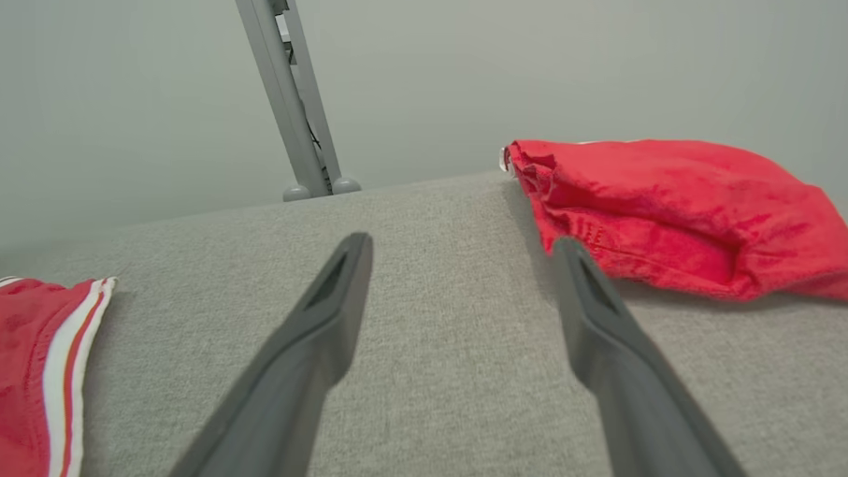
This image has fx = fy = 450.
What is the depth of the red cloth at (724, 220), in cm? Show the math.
Real span ≈ 14.9 cm
Edge pixels: (535, 215), (844, 224)
Apparent span = √((844 − 535)² + (224 − 215)²) = 309 px
Distance = focal length × real span ÷ apparent span = 450 × 14.9 ÷ 309 = 21.7 cm
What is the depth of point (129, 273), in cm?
28.0
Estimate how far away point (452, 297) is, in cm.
23.1
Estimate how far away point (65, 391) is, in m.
0.18
